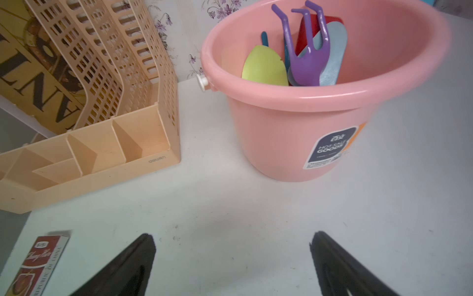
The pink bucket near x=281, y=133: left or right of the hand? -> Right for the pink bucket near x=281, y=133.
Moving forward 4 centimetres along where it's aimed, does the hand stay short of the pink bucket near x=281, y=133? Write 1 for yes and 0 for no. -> 1
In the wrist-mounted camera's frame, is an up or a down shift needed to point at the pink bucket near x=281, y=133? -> Up in the wrist-cam view.
